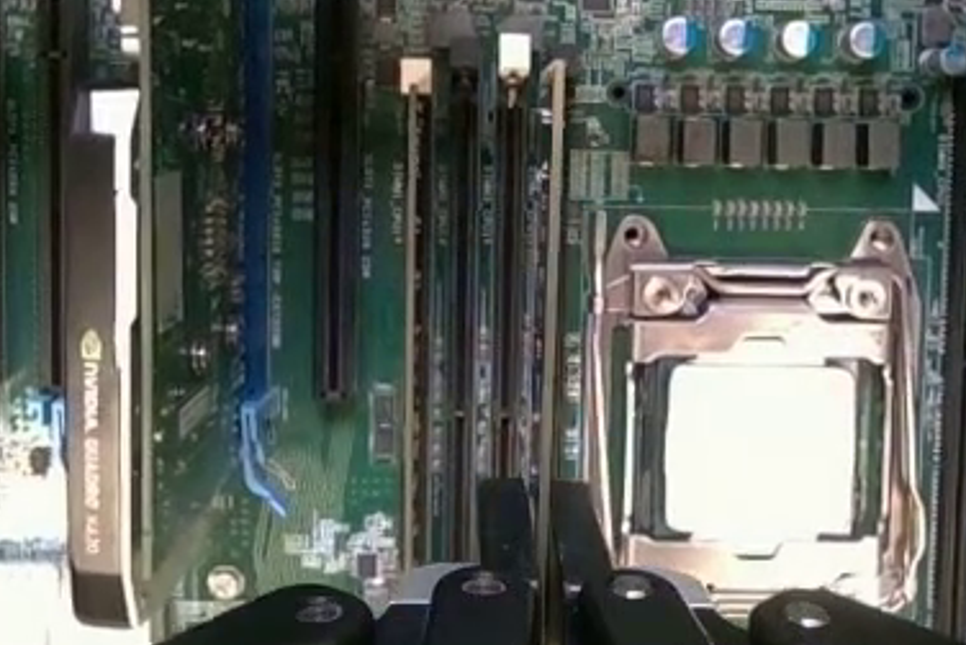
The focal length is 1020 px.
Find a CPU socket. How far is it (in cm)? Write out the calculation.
Location: (754, 384)
Opposite edges: (589, 416), (913, 416)
Apparent size = 913 - 589 = 324 px
Physical size ≈ 7.5 cm
Depth = focal length × physical size / apparent size = 1020 × 7.5 / 324 = 23.6 cm
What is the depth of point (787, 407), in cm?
22.6
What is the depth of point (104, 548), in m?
0.16
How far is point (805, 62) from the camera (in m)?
0.23
